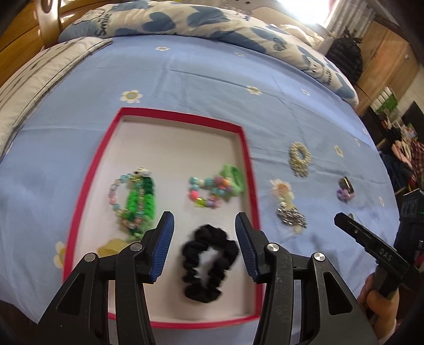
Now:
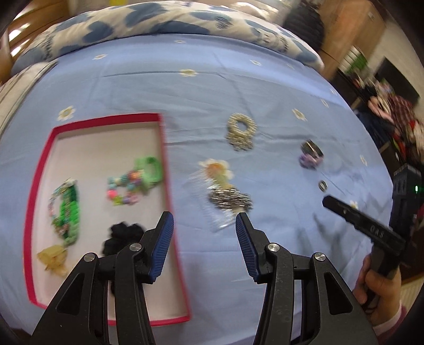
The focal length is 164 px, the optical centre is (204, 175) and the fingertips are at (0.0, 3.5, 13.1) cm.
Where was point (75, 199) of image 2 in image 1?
[151, 192]
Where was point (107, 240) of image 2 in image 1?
[189, 241]
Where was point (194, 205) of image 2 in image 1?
[266, 218]
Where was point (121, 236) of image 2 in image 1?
[209, 239]
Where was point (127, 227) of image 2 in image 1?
[214, 231]
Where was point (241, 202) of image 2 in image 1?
[300, 221]
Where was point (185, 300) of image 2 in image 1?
[255, 301]
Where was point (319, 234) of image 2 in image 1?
[344, 258]
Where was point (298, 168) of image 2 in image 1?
[336, 199]
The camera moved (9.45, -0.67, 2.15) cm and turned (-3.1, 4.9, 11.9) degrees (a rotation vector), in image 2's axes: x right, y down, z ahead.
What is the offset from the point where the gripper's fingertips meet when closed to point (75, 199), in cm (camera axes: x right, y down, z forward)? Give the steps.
In image 1: (151, 192)
Lens distortion: too large to triangulate
Estimated depth: about 16.3 cm
Right of the camera: about -16.8 cm
Down from the camera: about 3.2 cm
Offset = (right, down, depth) - fingertips = (-16.8, 3.2, 16.3) - (0.0, 3.5, 13.1) = (-16.8, -0.3, 3.2) cm
Between the fingers? no
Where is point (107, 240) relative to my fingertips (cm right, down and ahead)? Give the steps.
In image 1: (189, 241)
Lens distortion: too large to triangulate
Estimated depth: about 14.9 cm
Right of the camera: about -10.8 cm
Down from the camera: about 7.3 cm
Offset = (right, down, depth) - fingertips = (-10.8, 7.3, 14.9) - (0.0, 3.5, 13.1) = (-10.8, 3.8, 1.8) cm
Between the fingers? no
